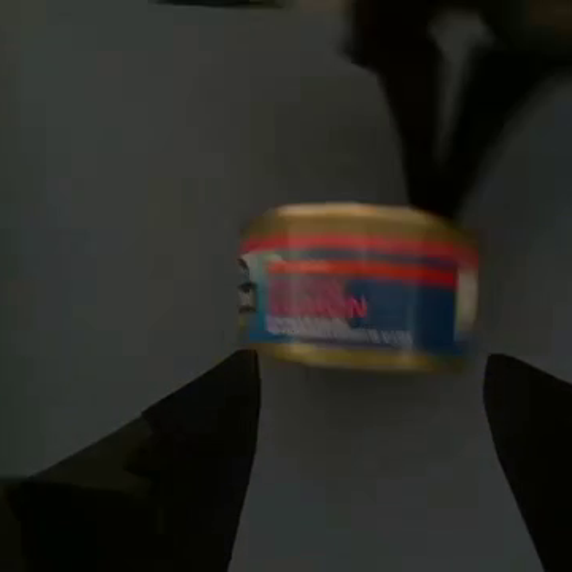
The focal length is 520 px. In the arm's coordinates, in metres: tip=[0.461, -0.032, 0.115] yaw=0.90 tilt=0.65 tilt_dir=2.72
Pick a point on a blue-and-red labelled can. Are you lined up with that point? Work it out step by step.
Blue-and-red labelled can: pixel (359, 270)
Going straight down, the gripper lands at: (404, 407)
Offset right in the picture ≈ -0.006 m
Offset up in the picture ≈ 0.032 m
Picture right, in the arm's axes = (cos(yaw), sin(yaw)) = (cos(0.90), sin(0.90)) = (0.622, 0.783)
Picture up, in the arm's axes = (-sin(yaw), cos(yaw)) = (-0.783, 0.622)
Move = offset right × picture right + offset up × picture up = -0.006 × (0.622, 0.783) + 0.032 × (-0.783, 0.622) = (-0.029, 0.015) m
Target = tip + move = (0.461, -0.032) + (-0.029, 0.015) = (0.432, -0.017) m
Distance to move = √((-0.029)² + 0.015²) = 0.033 m
Lined up (within 0.02 m)? 0.033 ≥ 0.02, so no
